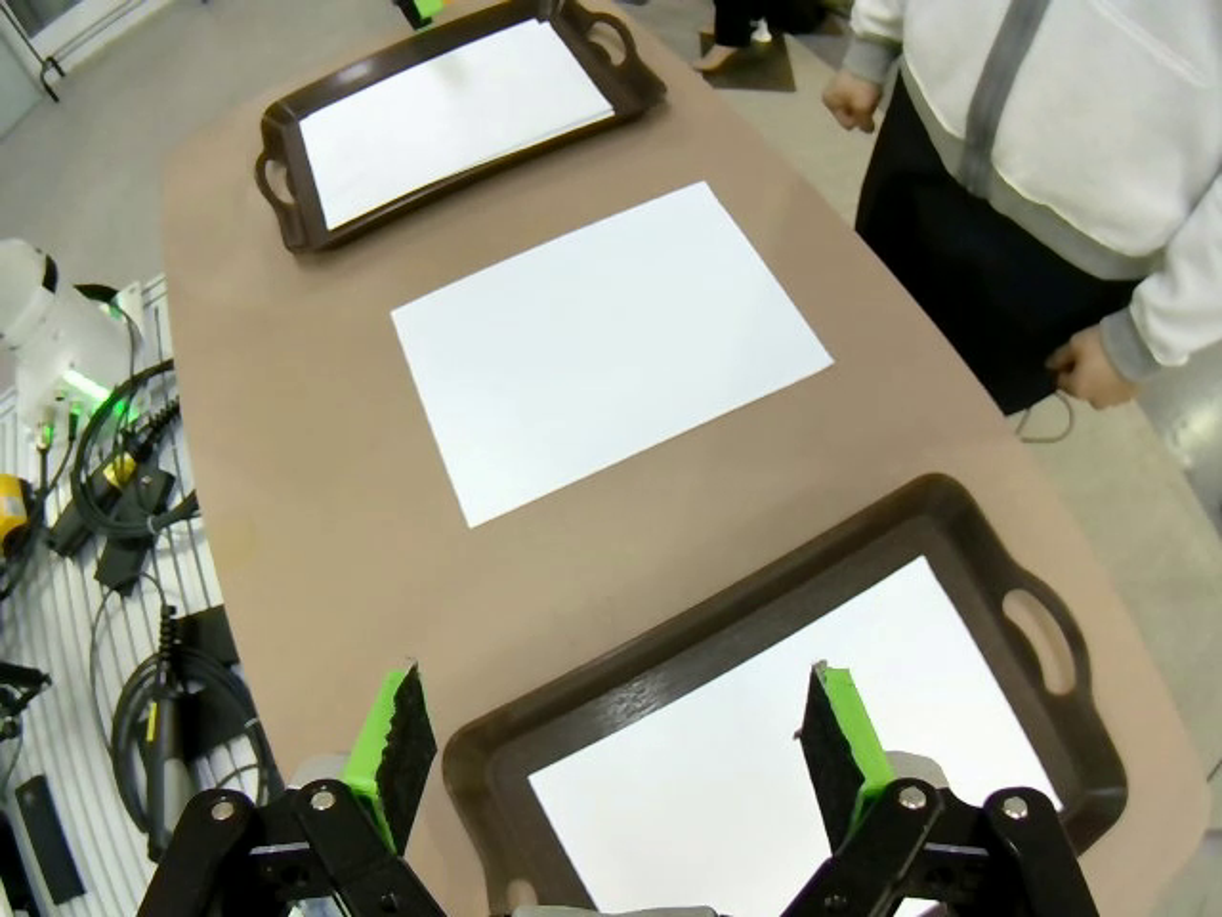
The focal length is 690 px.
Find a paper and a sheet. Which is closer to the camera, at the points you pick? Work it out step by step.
Paper: pixel (604, 342), depth ≈ 52.2 cm
Sheet: pixel (510, 90), depth ≈ 63.9 cm
Comparison: 52.2 < 63.9
Closer to the camera: paper
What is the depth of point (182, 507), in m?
0.633
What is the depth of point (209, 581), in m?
0.635
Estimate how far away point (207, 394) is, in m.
0.542
